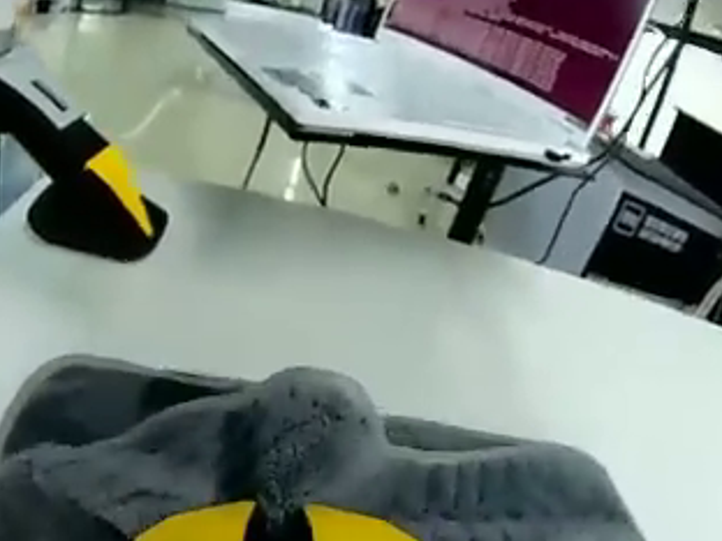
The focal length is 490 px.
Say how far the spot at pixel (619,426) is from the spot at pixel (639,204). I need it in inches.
73.9 inches
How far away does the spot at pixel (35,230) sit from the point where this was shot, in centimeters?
27.3 centimeters
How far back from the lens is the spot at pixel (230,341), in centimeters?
26.3 centimeters
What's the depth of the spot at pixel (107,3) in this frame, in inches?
191.8 inches
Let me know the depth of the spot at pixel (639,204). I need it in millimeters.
1847 millimeters
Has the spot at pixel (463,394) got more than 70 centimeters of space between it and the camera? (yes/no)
No
